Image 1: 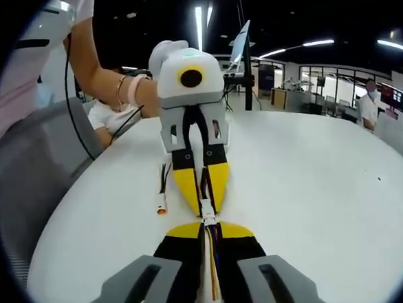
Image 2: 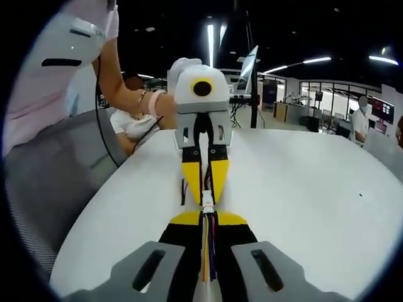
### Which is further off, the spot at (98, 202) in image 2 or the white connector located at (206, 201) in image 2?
spot at (98, 202) in image 2

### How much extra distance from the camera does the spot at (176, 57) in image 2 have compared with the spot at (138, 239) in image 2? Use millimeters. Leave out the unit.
3728

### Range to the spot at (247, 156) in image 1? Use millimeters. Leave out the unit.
234

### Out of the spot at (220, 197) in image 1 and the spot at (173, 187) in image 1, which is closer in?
spot at (220, 197) in image 1

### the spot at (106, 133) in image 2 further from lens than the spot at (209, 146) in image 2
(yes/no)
yes

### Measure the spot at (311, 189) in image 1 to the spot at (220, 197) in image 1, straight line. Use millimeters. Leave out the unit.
126

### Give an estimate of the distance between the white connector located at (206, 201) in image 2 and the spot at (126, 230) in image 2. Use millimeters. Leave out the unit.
125

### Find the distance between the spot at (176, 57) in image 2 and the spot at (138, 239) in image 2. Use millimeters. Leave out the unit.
5286

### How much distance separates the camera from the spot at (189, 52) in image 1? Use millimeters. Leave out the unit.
131

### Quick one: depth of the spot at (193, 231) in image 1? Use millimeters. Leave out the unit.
94

